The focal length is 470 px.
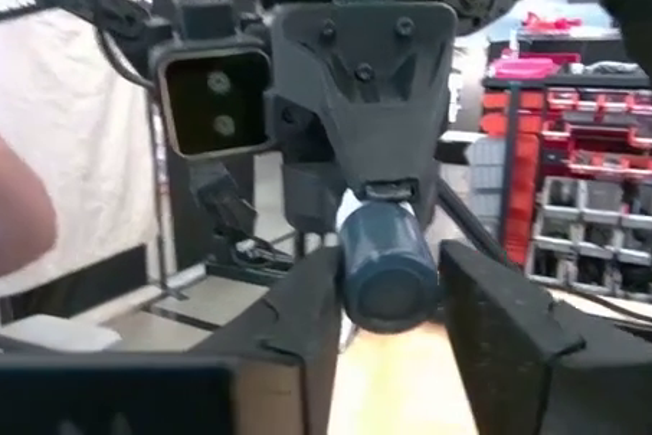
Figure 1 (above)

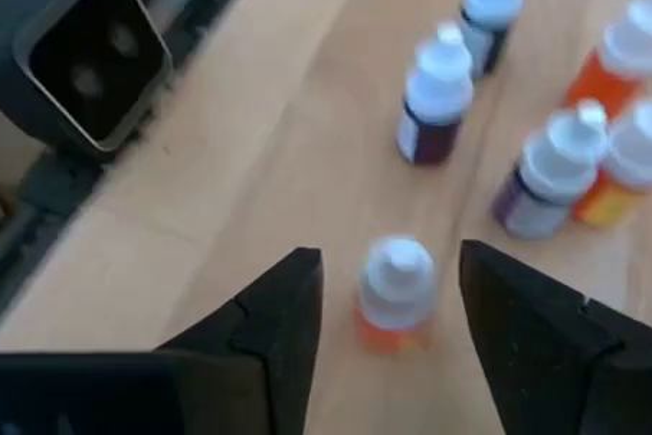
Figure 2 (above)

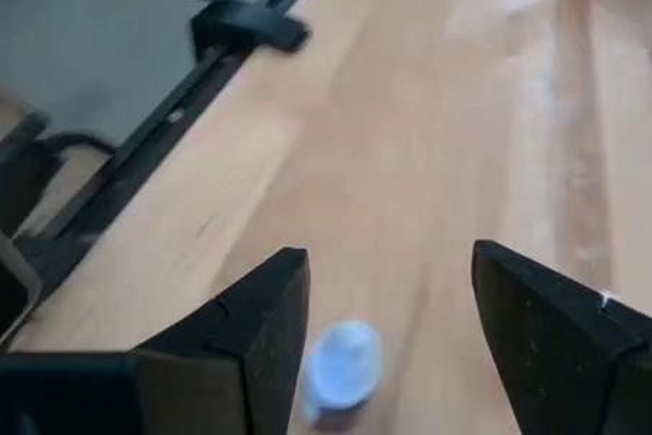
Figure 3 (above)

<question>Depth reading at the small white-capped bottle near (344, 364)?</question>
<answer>10.7 centimeters</answer>
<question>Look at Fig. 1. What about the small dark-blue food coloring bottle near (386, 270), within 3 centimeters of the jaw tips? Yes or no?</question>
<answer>yes</answer>
